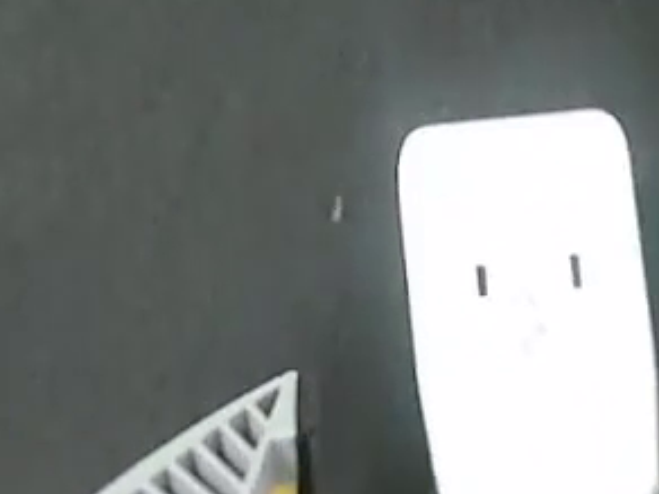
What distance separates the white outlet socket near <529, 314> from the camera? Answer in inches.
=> About 5 inches from the camera.
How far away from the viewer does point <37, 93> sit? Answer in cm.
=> 15 centimeters from the camera.
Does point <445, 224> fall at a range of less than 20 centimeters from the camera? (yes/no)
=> Yes
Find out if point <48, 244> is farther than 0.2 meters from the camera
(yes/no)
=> No
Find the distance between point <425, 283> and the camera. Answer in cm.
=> About 12 centimeters.
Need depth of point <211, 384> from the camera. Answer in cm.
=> Its depth is about 14 centimeters.
